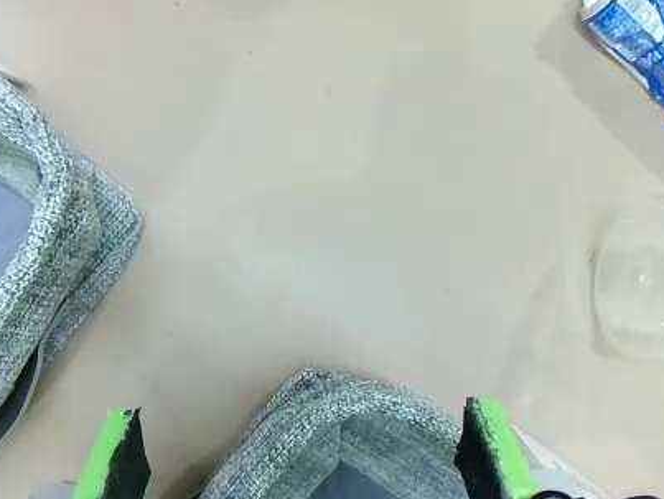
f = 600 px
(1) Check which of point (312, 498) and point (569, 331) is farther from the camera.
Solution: point (569, 331)
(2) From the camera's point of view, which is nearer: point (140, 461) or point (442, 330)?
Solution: point (140, 461)
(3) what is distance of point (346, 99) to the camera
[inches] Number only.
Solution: 11.4
